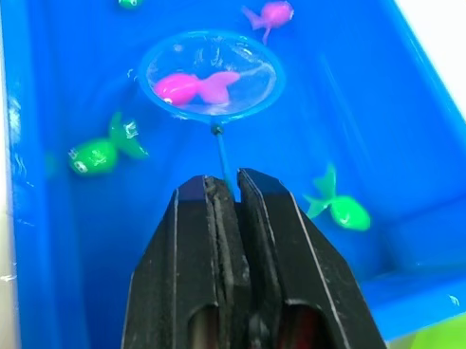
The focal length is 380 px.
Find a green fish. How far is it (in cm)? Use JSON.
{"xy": [96, 156], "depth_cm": 18.7}
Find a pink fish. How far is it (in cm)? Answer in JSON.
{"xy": [277, 12], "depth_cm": 25.3}
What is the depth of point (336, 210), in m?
0.203
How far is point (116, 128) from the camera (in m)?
0.201
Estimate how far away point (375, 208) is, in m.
0.211
